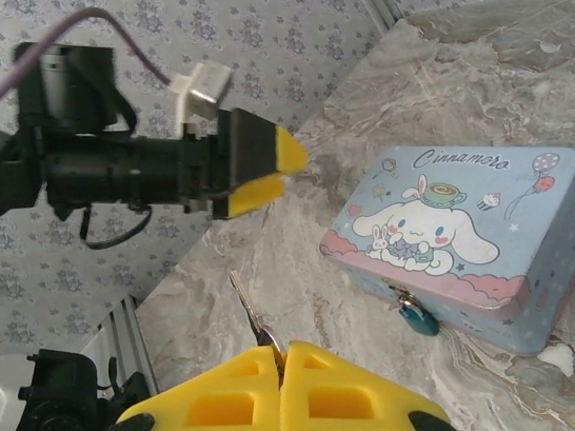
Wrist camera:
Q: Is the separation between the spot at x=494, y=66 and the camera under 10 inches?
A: no
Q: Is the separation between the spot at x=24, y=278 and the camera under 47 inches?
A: yes
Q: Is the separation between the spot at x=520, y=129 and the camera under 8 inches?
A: no
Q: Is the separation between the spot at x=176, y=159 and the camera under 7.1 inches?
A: no
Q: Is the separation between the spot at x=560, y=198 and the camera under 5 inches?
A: no
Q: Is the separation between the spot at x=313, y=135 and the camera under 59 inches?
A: yes
